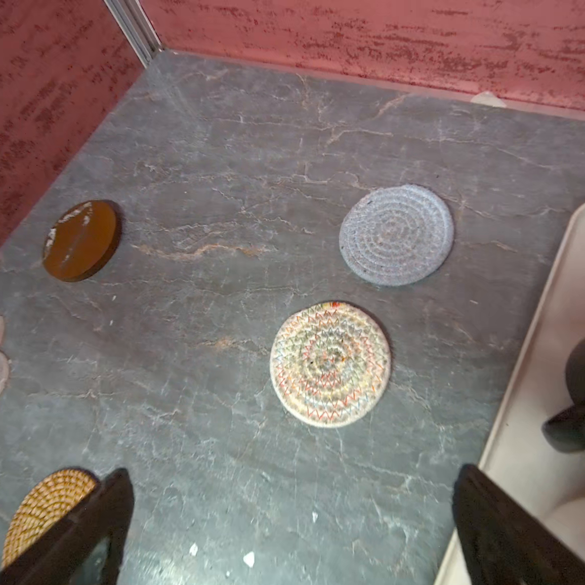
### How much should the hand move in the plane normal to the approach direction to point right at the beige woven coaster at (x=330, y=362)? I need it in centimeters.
Right: 4.0 cm and down: 9.8 cm.

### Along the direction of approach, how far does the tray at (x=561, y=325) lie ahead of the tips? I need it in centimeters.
16.5 cm.

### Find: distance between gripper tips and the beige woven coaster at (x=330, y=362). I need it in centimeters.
21.0 cm.

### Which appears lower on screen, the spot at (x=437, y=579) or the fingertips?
The spot at (x=437, y=579).

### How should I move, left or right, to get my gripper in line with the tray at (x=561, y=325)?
Right.

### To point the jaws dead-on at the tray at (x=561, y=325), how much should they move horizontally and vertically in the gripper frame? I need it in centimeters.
Right: 21.7 cm and down: 5.3 cm.

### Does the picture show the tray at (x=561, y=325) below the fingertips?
No.

